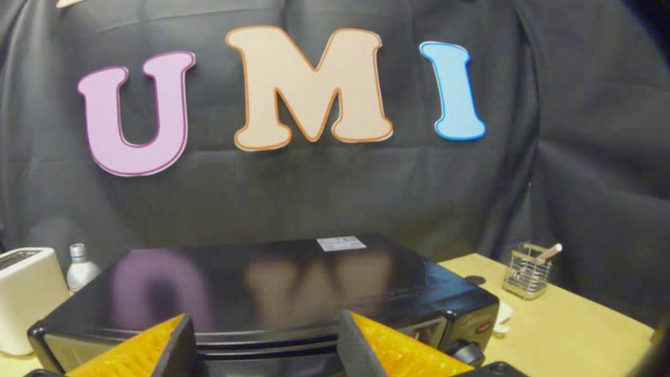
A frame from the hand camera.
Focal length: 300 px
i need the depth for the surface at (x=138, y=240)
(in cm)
around 53.8 centimeters
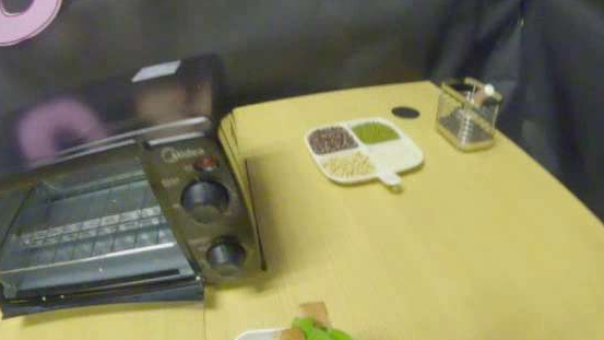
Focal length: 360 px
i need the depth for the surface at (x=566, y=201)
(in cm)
around 40.2 centimeters
